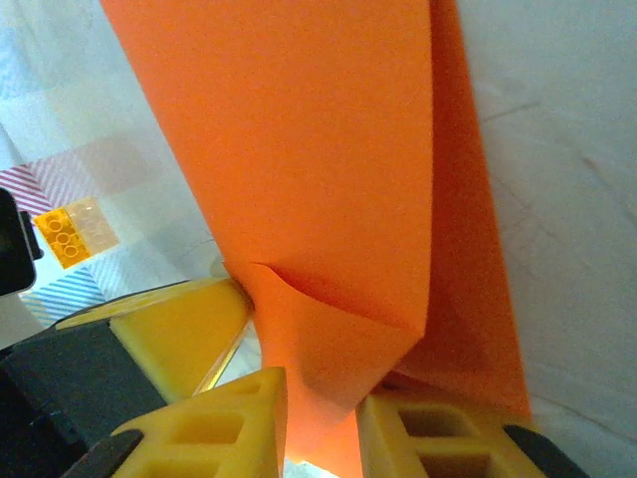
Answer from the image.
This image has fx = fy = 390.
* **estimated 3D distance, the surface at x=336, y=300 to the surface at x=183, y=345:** 5.6 cm
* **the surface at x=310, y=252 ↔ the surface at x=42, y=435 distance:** 11.4 cm
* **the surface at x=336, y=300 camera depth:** 9.0 cm
